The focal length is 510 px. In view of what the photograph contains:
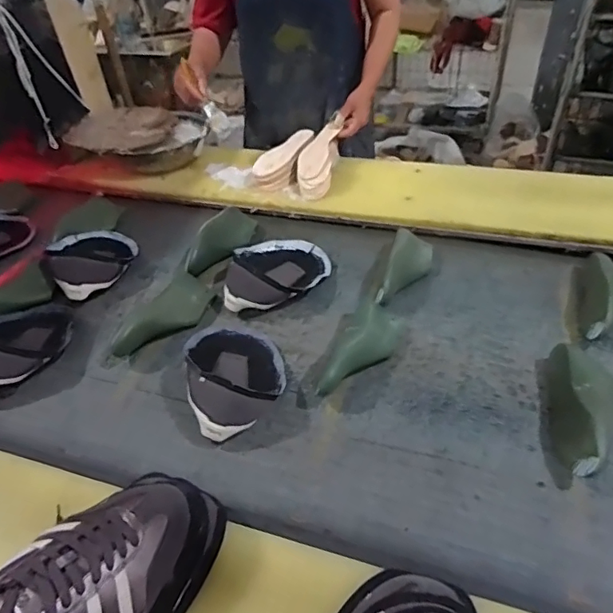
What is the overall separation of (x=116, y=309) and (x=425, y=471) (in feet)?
2.219

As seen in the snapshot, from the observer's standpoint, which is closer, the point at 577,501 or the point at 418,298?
the point at 577,501

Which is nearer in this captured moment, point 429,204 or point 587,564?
point 587,564

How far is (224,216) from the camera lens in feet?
3.852

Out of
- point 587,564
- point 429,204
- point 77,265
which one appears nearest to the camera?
point 587,564

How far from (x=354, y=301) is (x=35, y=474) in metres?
0.613

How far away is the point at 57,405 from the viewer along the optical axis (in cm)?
84.0

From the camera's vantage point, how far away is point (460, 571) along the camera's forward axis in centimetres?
57.6

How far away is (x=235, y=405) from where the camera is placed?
0.735 m

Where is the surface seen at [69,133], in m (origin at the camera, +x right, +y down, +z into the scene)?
(-0.636, -0.458, 1.417)

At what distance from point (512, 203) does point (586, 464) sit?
0.764m

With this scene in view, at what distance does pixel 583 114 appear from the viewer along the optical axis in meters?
2.078

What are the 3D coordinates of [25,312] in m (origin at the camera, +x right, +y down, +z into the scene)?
(-0.547, 0.014, 0.992)

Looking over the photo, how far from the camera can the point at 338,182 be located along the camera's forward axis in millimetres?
1275

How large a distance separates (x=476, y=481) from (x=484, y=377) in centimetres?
20.5

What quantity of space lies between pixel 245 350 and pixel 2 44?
0.922 meters

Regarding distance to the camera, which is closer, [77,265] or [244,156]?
[77,265]

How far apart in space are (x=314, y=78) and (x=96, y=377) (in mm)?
944

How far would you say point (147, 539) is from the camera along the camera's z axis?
1.620 ft

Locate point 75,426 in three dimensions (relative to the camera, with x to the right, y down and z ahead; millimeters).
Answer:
(-375, 196, 807)

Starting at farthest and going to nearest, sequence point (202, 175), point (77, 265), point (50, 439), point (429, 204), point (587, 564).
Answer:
1. point (202, 175)
2. point (429, 204)
3. point (77, 265)
4. point (50, 439)
5. point (587, 564)

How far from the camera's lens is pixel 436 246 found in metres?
1.109

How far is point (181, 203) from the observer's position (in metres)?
1.299
